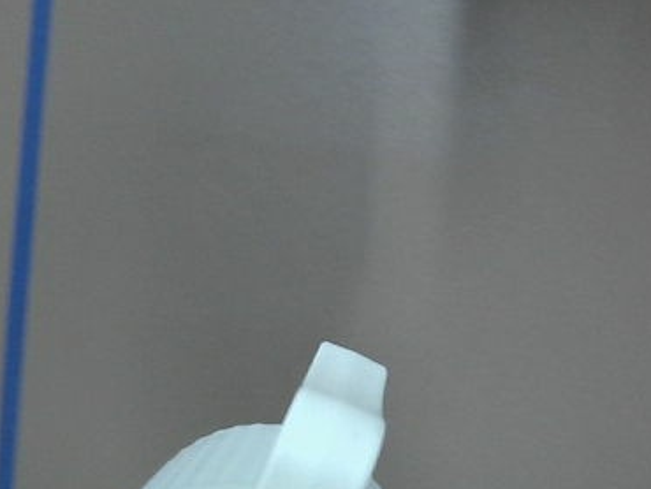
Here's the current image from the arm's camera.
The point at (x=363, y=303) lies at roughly 39.1 cm from the camera.
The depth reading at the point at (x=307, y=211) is 39.6 cm.
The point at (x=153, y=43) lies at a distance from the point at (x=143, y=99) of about 2.8 cm.
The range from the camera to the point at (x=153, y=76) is 40.6 cm.
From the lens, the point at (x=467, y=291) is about 38.7 cm away.
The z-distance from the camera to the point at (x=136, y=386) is 39.6 cm.
